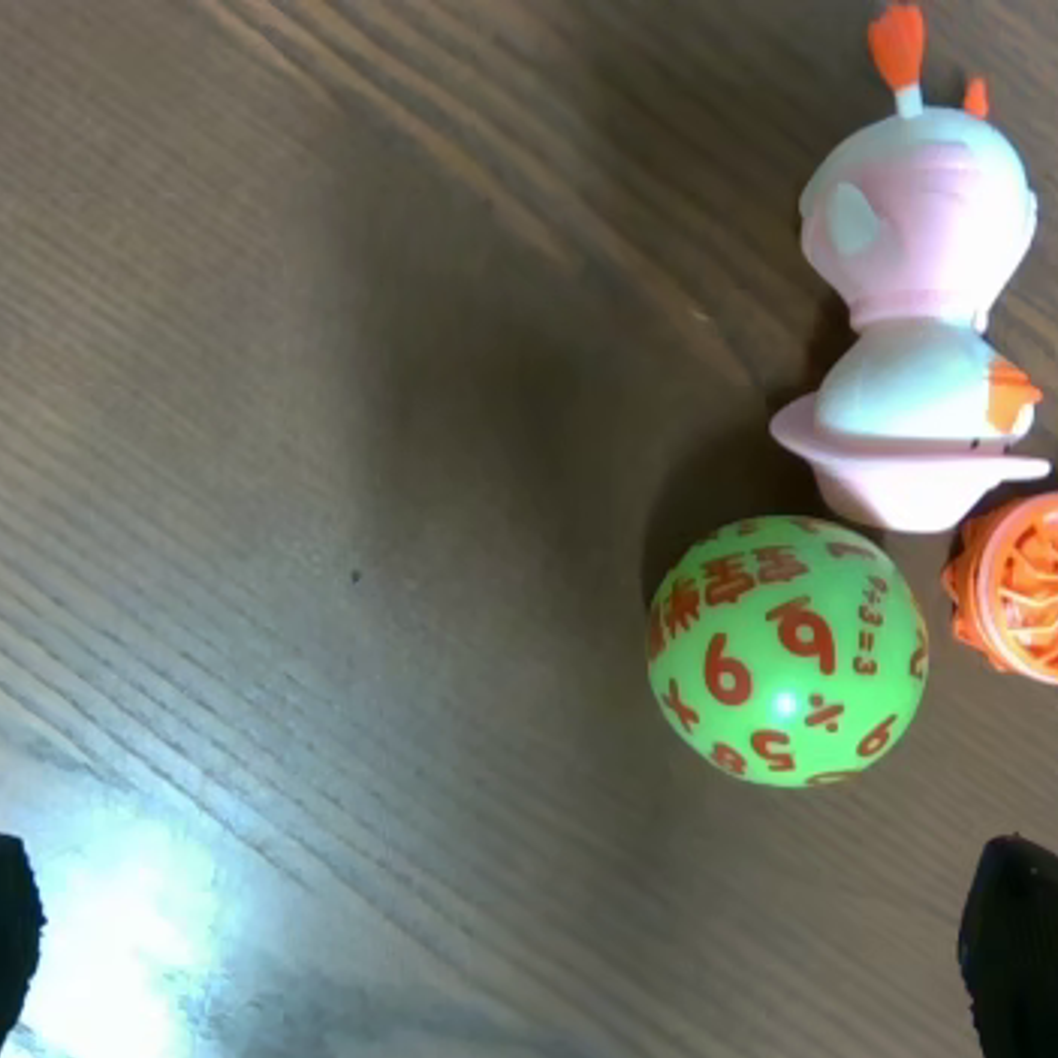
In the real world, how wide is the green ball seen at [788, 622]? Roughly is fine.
Around 6 cm.
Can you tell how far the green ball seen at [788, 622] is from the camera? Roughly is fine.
Around 21 cm.
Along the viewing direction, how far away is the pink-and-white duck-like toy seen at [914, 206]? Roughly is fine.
Around 23 cm.
